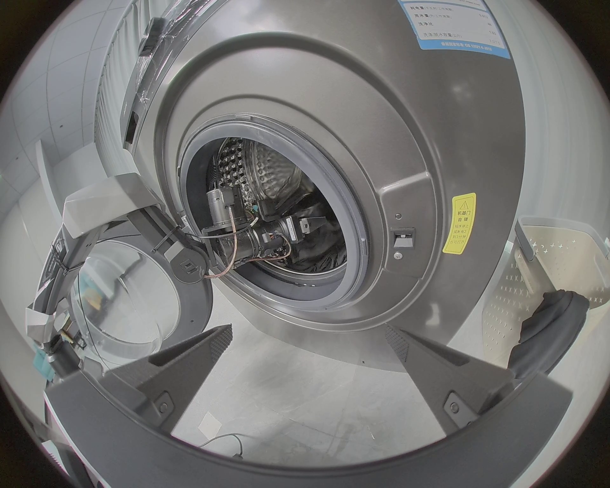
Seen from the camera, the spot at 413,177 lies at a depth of 10.3cm.
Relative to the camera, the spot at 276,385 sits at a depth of 43.2cm.
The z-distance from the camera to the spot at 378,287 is 19.1cm.
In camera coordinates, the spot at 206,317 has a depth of 38.2cm.
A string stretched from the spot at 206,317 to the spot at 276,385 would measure 31.8cm.
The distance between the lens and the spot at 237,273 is 34.8cm.
